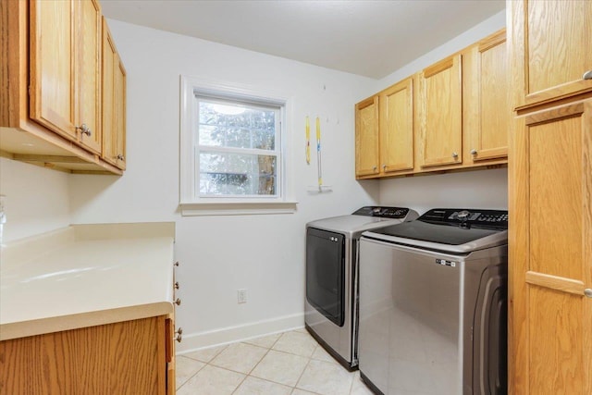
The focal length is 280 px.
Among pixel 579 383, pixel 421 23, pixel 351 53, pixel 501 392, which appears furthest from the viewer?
pixel 351 53

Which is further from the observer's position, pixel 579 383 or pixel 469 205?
pixel 469 205

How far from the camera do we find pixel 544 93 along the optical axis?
1166 millimetres

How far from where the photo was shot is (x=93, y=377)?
71cm

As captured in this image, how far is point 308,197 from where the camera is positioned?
256cm

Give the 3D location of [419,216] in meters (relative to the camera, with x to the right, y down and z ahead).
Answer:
(1.05, 0.16, 2.38)

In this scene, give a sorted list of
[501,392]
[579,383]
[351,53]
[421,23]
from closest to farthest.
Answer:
1. [579,383]
2. [501,392]
3. [421,23]
4. [351,53]

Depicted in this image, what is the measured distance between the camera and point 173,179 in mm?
2113

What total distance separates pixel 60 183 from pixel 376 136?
7.71 ft

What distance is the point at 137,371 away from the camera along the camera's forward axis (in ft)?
2.43

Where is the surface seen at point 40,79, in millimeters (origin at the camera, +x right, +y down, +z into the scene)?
(-673, -312, 734)

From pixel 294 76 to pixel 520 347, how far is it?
2.41 metres

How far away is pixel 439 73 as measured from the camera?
1.90 meters

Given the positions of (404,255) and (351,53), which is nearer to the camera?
(404,255)

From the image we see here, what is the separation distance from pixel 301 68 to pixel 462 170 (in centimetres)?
161

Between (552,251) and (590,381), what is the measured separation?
0.47 m

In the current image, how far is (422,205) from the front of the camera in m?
2.43

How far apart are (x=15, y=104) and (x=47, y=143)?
0.98 feet

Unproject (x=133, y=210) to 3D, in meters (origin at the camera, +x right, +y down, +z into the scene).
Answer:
(-1.17, 0.09, 2.01)

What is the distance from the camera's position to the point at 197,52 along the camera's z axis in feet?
7.20

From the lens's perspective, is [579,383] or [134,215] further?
[134,215]

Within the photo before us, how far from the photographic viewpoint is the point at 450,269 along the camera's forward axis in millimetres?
1248

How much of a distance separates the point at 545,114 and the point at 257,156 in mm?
1919
